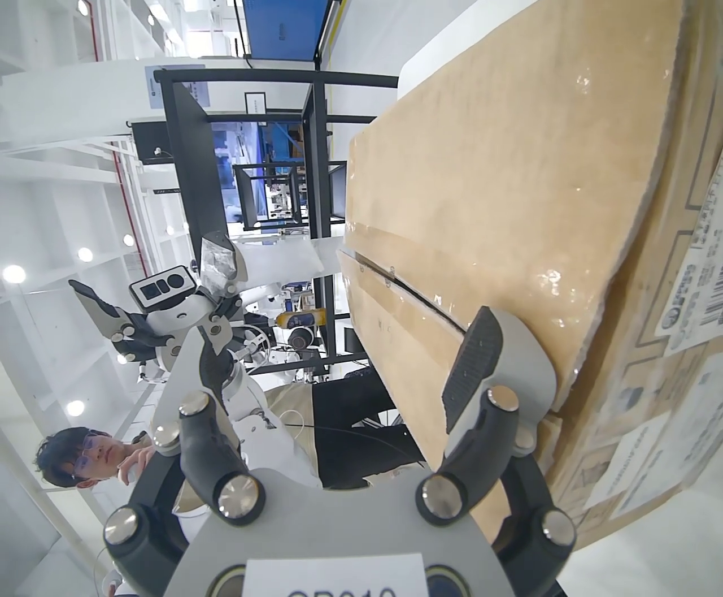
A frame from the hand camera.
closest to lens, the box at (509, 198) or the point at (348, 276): the box at (509, 198)
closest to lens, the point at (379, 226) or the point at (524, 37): the point at (524, 37)
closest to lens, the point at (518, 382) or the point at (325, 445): the point at (518, 382)
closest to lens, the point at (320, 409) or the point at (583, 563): the point at (583, 563)
